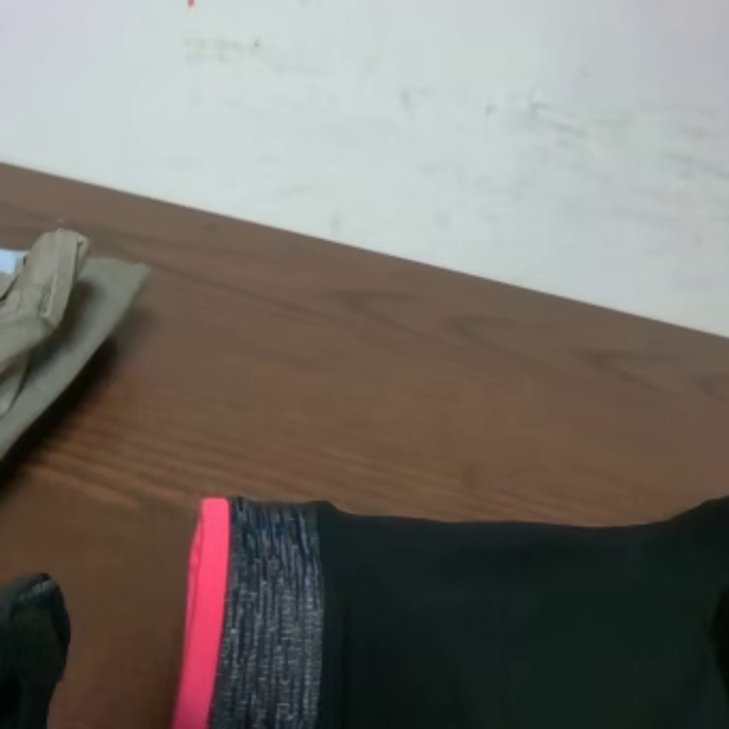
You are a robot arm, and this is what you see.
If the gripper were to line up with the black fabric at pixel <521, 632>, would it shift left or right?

Right.

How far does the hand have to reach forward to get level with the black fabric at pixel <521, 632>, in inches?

5.5in.

